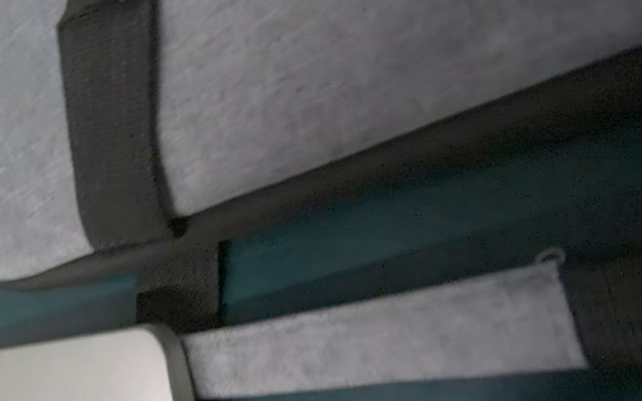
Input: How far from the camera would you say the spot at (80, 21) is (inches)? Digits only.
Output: 5.8
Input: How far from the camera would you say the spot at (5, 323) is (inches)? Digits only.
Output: 8.7
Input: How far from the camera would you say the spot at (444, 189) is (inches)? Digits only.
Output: 5.3
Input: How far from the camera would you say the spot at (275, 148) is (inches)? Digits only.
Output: 4.9
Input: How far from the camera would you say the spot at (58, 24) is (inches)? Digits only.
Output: 6.0
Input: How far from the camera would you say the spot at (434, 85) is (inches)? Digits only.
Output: 4.3
